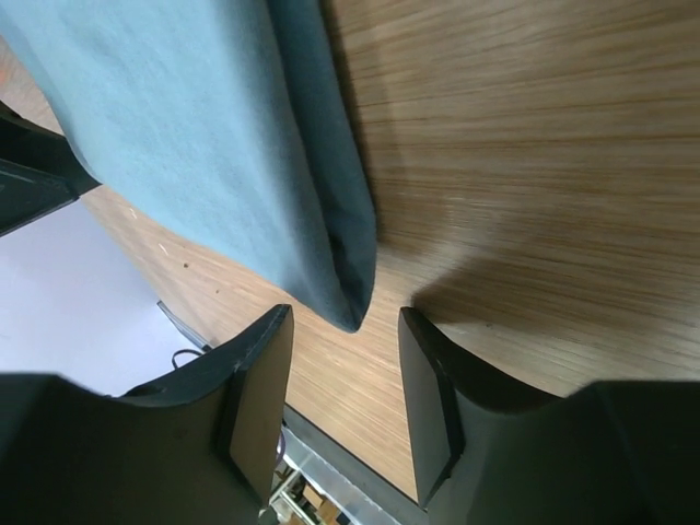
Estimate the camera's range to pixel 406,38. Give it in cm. 8.2 cm
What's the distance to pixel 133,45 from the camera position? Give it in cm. 13.2 cm
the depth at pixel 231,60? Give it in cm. 9.4 cm
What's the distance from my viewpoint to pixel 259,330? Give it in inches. 4.4 in
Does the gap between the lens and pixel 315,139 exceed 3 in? yep
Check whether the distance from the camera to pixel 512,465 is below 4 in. yep
